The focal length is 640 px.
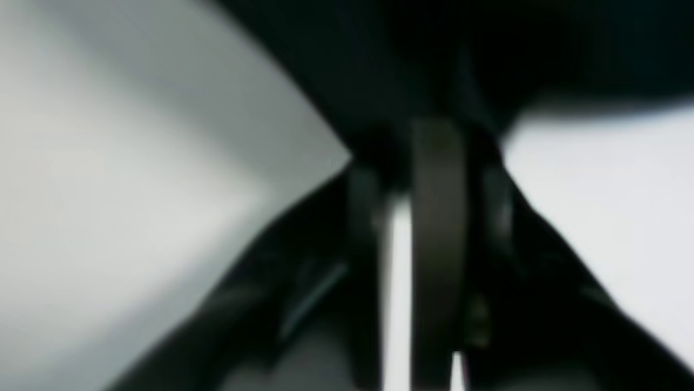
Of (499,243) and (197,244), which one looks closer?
(499,243)

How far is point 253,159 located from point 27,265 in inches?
2.36

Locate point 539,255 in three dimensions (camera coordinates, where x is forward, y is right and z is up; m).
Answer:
(0.082, 0.026, -0.008)

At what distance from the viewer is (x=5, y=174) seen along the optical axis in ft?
0.504

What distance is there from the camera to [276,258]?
0.085 meters

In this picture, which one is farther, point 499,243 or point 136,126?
point 136,126

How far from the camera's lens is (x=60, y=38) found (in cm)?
14.6

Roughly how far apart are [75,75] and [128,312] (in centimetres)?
5.5

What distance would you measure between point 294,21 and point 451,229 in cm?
6.3

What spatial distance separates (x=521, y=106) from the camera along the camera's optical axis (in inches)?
5.41

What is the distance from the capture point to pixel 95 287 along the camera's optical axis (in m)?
0.157

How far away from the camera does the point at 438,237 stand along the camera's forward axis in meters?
0.092

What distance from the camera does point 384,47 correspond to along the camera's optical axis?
0.131m

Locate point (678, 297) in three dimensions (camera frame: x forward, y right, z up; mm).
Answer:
(144, 79, -24)

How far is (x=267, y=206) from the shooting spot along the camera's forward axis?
147 millimetres

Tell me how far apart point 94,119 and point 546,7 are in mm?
101

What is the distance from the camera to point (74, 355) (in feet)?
0.524

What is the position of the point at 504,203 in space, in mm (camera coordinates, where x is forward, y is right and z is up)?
(90, 23, -1)

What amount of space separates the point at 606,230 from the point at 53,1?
0.435ft

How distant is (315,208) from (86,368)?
0.095 meters
